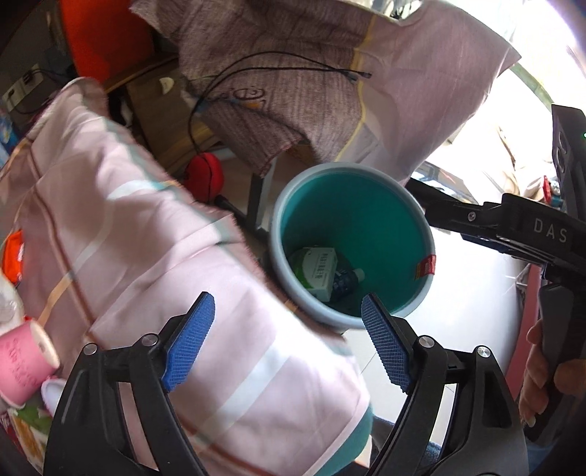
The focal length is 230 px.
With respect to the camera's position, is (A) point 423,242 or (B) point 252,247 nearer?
(A) point 423,242

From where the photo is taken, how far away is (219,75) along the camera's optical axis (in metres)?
0.320

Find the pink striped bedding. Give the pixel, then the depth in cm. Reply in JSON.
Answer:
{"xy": [121, 227], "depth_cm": 15.8}

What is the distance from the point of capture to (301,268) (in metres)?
0.425

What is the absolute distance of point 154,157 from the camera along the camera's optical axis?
21.16 inches

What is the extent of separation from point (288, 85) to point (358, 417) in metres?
0.436

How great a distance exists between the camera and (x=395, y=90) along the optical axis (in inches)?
15.44

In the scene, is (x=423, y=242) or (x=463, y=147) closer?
(x=423, y=242)

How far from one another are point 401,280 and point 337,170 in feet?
0.653

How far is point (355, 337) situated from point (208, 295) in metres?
0.622

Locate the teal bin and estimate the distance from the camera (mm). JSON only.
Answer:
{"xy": [410, 204], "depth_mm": 303}

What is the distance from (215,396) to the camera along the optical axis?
0.387 ft

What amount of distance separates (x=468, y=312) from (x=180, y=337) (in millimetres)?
1025

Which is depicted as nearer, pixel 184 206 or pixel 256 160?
pixel 184 206

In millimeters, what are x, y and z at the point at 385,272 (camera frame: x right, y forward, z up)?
(185, 390, -66)

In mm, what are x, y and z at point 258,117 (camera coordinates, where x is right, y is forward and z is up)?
(-44, 313, 188)

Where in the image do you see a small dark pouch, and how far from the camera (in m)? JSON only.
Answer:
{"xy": [346, 282], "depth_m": 0.433}

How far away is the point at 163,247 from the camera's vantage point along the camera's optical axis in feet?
0.479

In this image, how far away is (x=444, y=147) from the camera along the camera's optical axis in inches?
44.58

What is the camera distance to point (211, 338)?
0.135m
